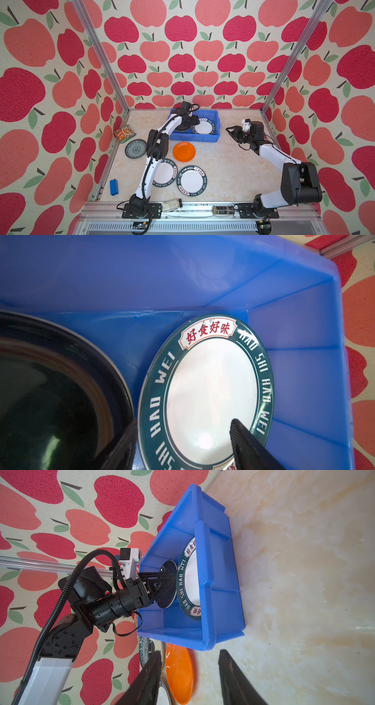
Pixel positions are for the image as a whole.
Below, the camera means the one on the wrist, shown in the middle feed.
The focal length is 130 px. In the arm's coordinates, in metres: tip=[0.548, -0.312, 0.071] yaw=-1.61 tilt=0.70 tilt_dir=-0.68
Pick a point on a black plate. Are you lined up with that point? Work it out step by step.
Black plate: at (51, 397)
Spot straight below the gripper: (168, 411)
Offset right in the image ≈ -0.081 m
Offset up in the image ≈ 0.021 m
Image right, in the arm's axes = (cos(yaw), sin(yaw)) = (cos(-1.61), sin(-1.61)) = (-0.039, -0.999)
Image up, in the arm's axes = (-sin(yaw), cos(yaw)) = (0.999, -0.039)
Move = offset right * image right + offset up * image up = -0.081 * (-0.039, -0.999) + 0.021 * (0.999, -0.039) = (0.024, 0.080) m
New position = tip + move = (0.548, -0.312) + (0.024, 0.080) = (0.572, -0.232) m
Length of the move = sqrt(0.024^2 + 0.080^2) = 0.084 m
Lined up (within 0.02 m)? 0.084 >= 0.02, so no
